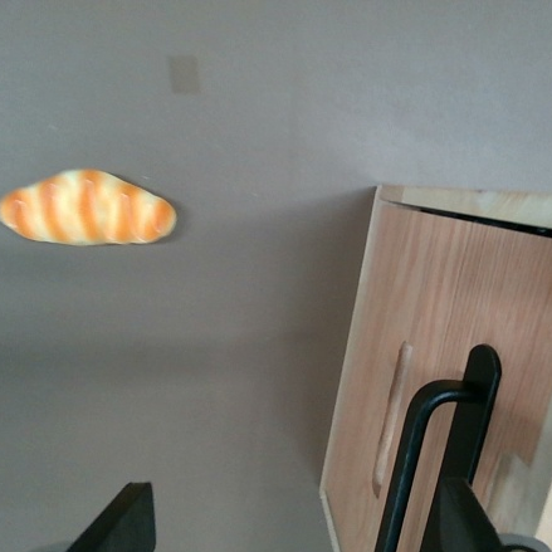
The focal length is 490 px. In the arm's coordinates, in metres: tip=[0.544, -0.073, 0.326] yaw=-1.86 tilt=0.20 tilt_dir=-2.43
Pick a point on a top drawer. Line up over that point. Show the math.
Top drawer: pixel (453, 391)
Where the gripper would land: (257, 274)
Error right in the picture ≈ 0.084 m
Error up in the picture ≈ -0.009 m
Picture right, in the arm's axes = (cos(yaw), sin(yaw)) = (cos(-1.86), sin(-1.86)) = (-0.285, -0.958)
Picture up, in the arm's axes = (-sin(yaw), cos(yaw)) = (0.958, -0.285)
Move = error right * picture right + error up * picture up = 0.084 * (-0.285, -0.958) + (-0.009) * (0.958, -0.285) = (-0.033, -0.078) m
Goal = tip + move = (0.544, -0.073) + (-0.033, -0.078) = (0.511, -0.151) m
Distance to move = sqrt((-0.033)^2 + (-0.078)^2) = 0.085 m
Already lined up (within 0.02 m)? 0.085 >= 0.02, so no
